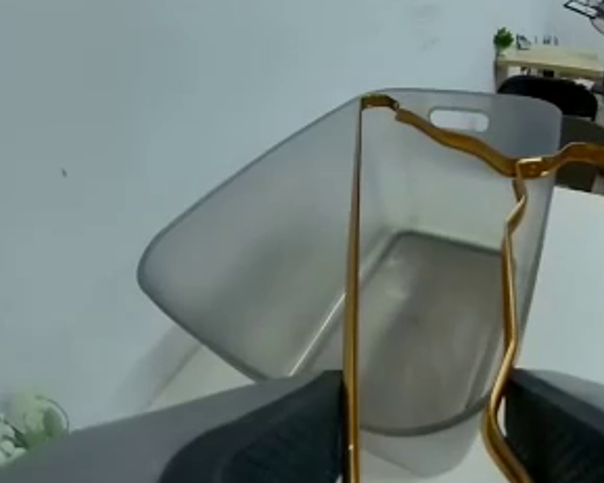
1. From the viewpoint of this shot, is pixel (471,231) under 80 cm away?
yep
